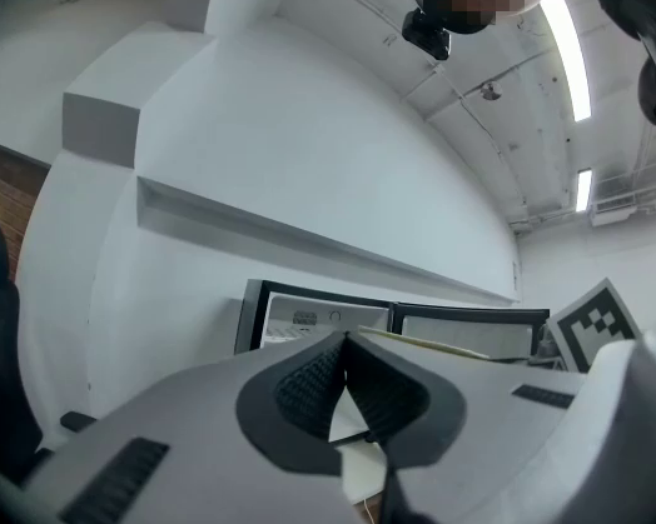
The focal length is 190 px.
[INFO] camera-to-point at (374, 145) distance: 105.5 centimeters.
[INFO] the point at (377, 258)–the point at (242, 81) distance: 118.7 centimeters.
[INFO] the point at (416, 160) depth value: 128.6 centimeters.
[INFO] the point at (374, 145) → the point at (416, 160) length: 47.1 centimeters.
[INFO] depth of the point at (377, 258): 106.2 centimeters.
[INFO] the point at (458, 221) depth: 156.7 centimeters.
